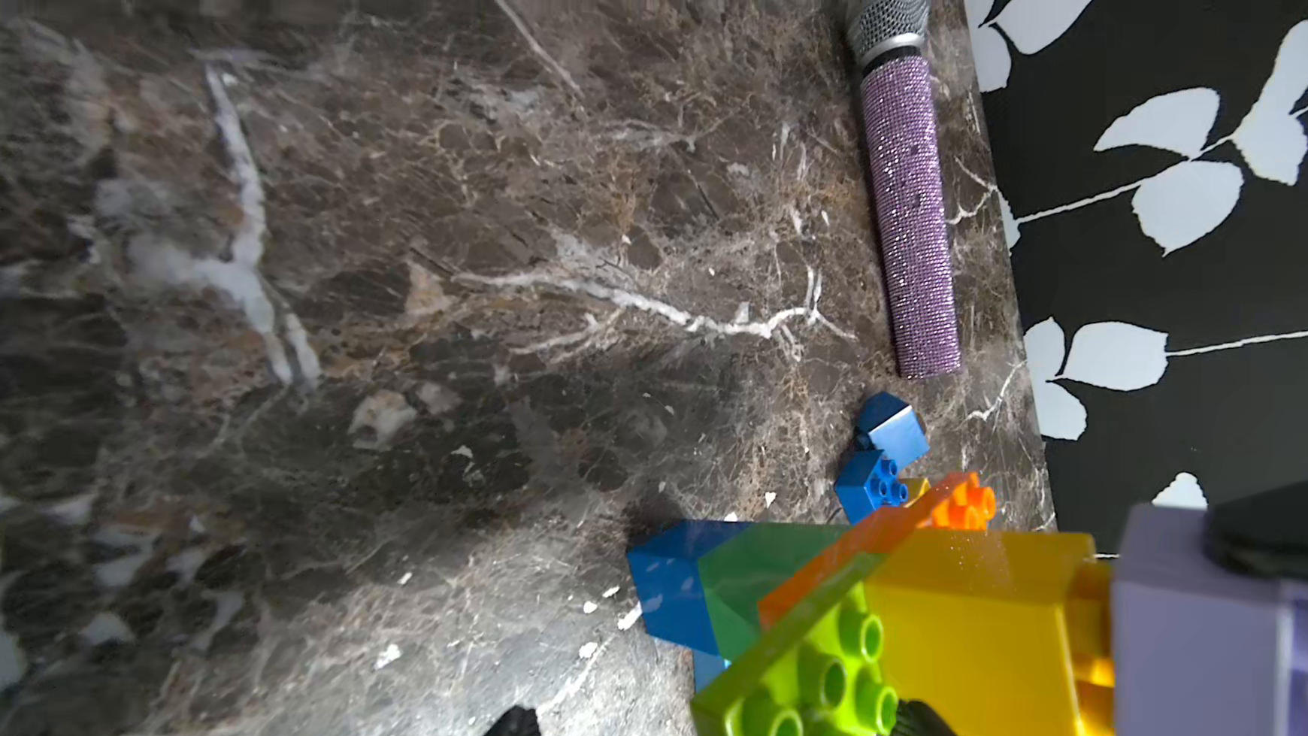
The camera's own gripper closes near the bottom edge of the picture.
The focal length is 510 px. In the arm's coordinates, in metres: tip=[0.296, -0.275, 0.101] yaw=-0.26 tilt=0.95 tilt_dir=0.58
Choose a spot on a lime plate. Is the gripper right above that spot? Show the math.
Lime plate: at (796, 725)
Going straight down, the gripper lands at: (709, 723)
Gap right in the picture: about 0.008 m
Gap up in the picture: about 0.000 m
Picture right, in the arm's axes = (cos(yaw), sin(yaw)) = (cos(-0.26), sin(-0.26)) = (0.966, -0.257)
Picture up, in the arm's axes = (-sin(yaw), cos(yaw)) = (0.257, 0.966)
Move = gap right * picture right + gap up * picture up = 0.008 * (0.966, -0.257) + 0.000 * (0.257, 0.966) = (0.008, -0.002) m
New position = tip + move = (0.296, -0.275) + (0.008, -0.002) = (0.304, -0.277) m
Length of the move = sqrt(0.008^2 + (-0.002)^2) = 0.008 m
Lined up (within 0.02 m)? 0.008 < 0.02, so yes
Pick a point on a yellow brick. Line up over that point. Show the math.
Yellow brick: at (983, 633)
Going straight down, the gripper lands at: (709, 723)
Gap right in the picture: about 0.039 m
Gap up in the picture: about 0.014 m
Picture right, in the arm's axes = (cos(yaw), sin(yaw)) = (cos(-0.26), sin(-0.26)) = (0.966, -0.257)
Picture up, in the arm's axes = (-sin(yaw), cos(yaw)) = (0.257, 0.966)
Move = gap right * picture right + gap up * picture up = 0.039 * (0.966, -0.257) + 0.014 * (0.257, 0.966) = (0.041, 0.004) m
New position = tip + move = (0.296, -0.275) + (0.041, 0.004) = (0.337, -0.271) m
Length of the move = sqrt(0.041^2 + 0.004^2) = 0.041 m
Already lined up (within 0.02 m)? 0.041 >= 0.02, so no
